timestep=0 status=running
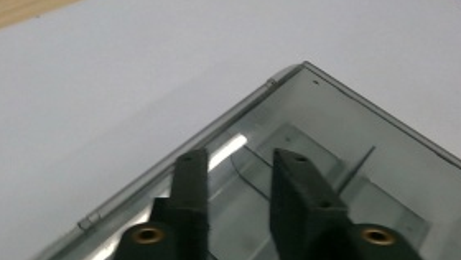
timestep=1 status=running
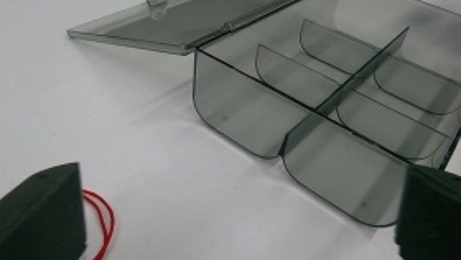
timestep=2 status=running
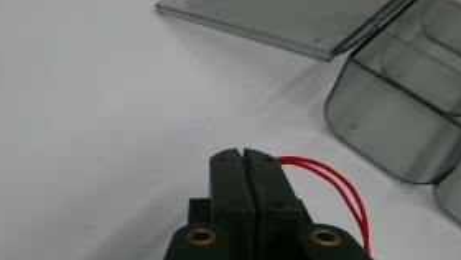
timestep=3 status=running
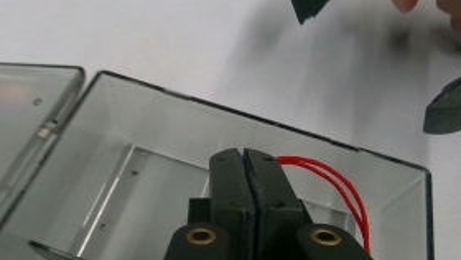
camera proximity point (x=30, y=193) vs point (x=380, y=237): Point (x=30, y=193)
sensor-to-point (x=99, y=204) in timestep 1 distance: 159 mm
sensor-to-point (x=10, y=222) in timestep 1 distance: 61 mm
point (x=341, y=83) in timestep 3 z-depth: 209 mm
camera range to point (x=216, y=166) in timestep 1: 187 mm
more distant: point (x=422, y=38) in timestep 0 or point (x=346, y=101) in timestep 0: Point (x=422, y=38) in timestep 0
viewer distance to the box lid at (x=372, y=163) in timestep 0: 245 mm
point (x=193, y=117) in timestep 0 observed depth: 240 mm
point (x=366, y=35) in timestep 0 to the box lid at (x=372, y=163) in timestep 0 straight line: 154 mm
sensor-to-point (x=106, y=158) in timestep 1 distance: 181 mm
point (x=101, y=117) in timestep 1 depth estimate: 203 mm
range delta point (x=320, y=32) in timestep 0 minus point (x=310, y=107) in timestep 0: 67 mm
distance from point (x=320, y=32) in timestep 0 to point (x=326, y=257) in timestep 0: 291 mm
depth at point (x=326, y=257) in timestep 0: 76 mm
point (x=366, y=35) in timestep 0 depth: 348 mm
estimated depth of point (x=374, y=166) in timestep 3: 129 mm
